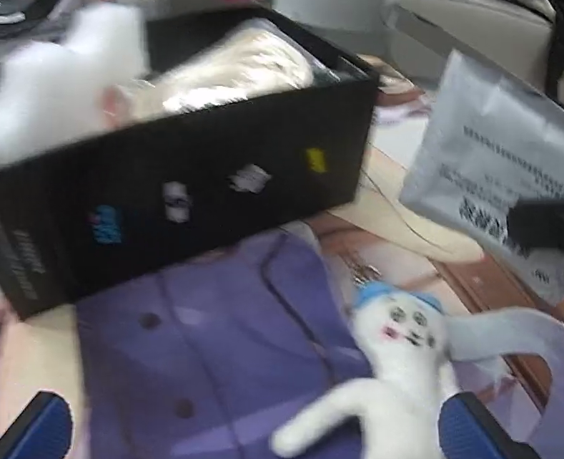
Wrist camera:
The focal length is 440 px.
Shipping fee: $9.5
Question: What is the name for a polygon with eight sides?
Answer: An octagon

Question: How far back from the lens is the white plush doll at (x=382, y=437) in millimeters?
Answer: approx. 117 mm

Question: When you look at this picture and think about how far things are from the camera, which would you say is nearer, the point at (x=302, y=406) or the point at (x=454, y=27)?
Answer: the point at (x=302, y=406)

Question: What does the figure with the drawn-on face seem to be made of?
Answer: It seems to be made of soft, plush fabric.

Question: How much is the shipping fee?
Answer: $9.5

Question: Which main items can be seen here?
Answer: Black box, white plush doll, silvery packet, purple material

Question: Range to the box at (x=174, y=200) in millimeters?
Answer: approx. 166 mm

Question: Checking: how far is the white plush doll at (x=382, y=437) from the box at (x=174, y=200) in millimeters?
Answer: approx. 113 mm

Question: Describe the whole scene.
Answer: An open black box with small colored marks on its side sits on a cluttered, patterned surface. In front of it are a purple piece of material and a white plush doll with blue on its head. A silvery packet with printed text is at the right, and a blurry white object is at the upper left.

